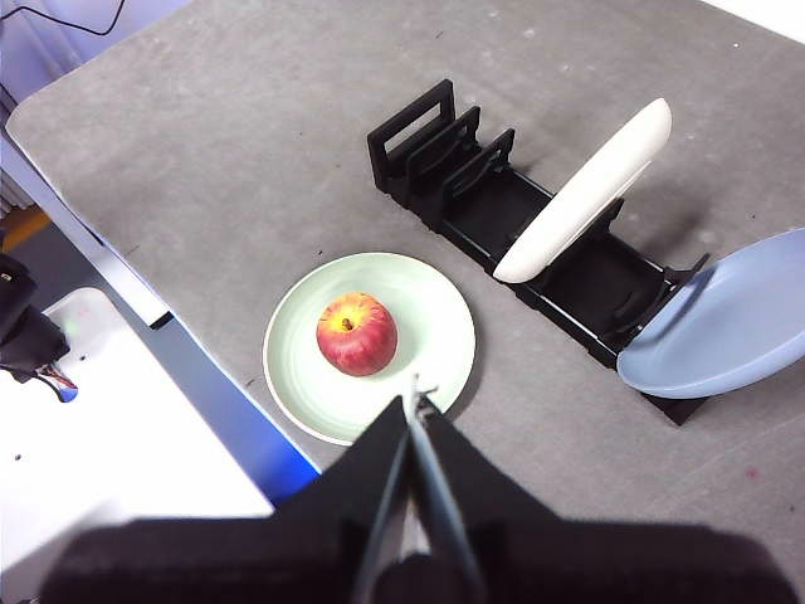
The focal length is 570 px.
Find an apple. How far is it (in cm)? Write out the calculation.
Pixel: (356, 330)
Endpoints: (328, 305), (386, 364)
Apparent size = sqrt((386 - 328)^2 + (364 - 305)^2) = 83 px
Actual size: about 7.5 cm
Distance = focal length * actual size / apparent size = 570 * 7.5 / 83 = 51.5 cm
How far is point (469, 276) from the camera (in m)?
0.592
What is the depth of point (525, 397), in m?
0.522
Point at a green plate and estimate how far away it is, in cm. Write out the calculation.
Pixel: (333, 405)
Endpoints: (267, 377), (467, 308)
Apparent size = sqrt((467 - 267)^2 + (377 - 308)^2) = 212 px
Actual size: about 19.9 cm
Distance = focal length * actual size / apparent size = 570 * 19.9 / 212 = 53.5 cm
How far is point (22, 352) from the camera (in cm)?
52.3
